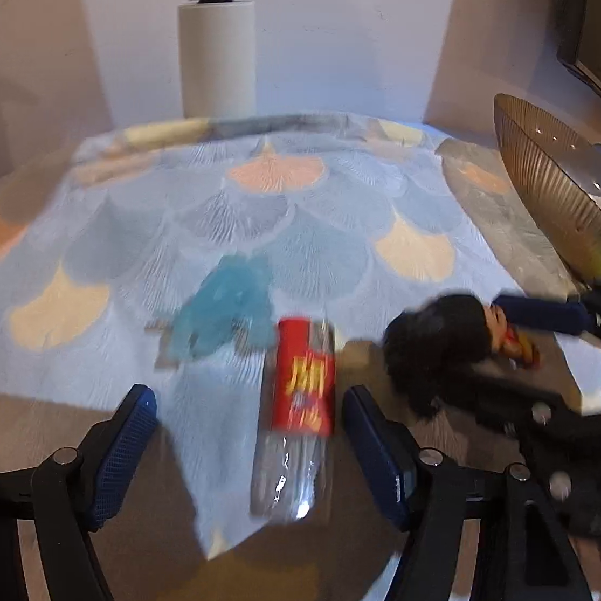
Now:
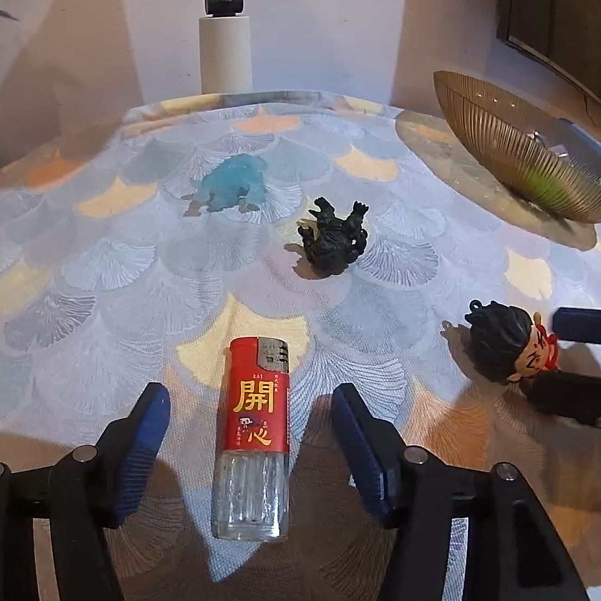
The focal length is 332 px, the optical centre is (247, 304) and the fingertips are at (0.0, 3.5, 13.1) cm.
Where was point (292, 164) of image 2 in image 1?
[315, 260]
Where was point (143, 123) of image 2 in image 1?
[99, 164]
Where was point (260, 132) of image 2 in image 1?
[266, 189]
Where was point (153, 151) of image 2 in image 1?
[107, 224]
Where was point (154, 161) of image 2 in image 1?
[107, 243]
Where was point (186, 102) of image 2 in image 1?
[160, 131]
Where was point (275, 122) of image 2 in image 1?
[288, 168]
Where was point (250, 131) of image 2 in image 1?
[251, 187]
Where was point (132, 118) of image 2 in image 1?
[85, 156]
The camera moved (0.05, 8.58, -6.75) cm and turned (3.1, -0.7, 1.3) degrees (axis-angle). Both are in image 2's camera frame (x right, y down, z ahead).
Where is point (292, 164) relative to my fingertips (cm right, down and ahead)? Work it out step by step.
Same point in image 1: (315, 260)
Lens distortion: too large to triangulate
Estimated depth ≈ 21.8 cm
Right of the camera ≈ 3.2 cm
Down from the camera ≈ -9.9 cm
Offset = (right, down, depth) - fingertips = (3.2, -9.9, 21.8) - (0.0, 3.5, 13.1) = (3.2, -13.4, 8.7) cm
If I closed now, would that point be between the fingertips? no
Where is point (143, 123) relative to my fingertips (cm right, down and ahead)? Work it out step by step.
Same point in image 1: (99, 164)
Lens distortion: too large to triangulate
Estimated depth ≈ 25.4 cm
Right of the camera ≈ -9.3 cm
Down from the camera ≈ -16.1 cm
Offset = (right, down, depth) - fingertips = (-9.3, -16.1, 25.4) - (0.0, 3.5, 13.1) = (-9.3, -19.6, 12.3) cm
If I closed now, would that point be between the fingertips? no
